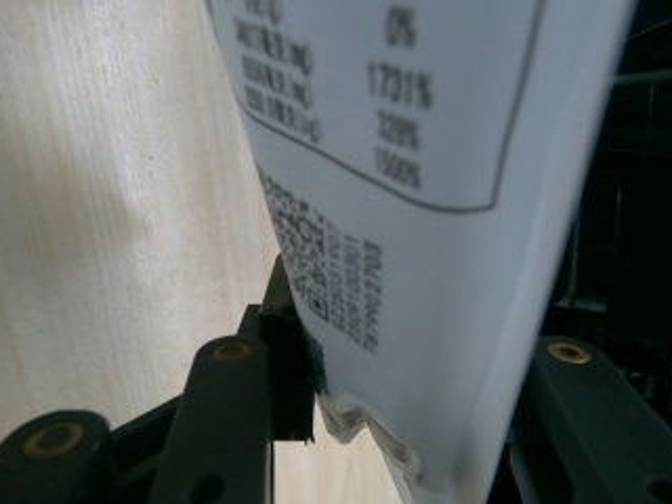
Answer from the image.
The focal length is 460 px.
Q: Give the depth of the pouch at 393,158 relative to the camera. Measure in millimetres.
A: 46
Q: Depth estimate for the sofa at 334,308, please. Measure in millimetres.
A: Sofa not found.
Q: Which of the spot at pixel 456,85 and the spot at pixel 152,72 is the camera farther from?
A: spot at pixel 152,72
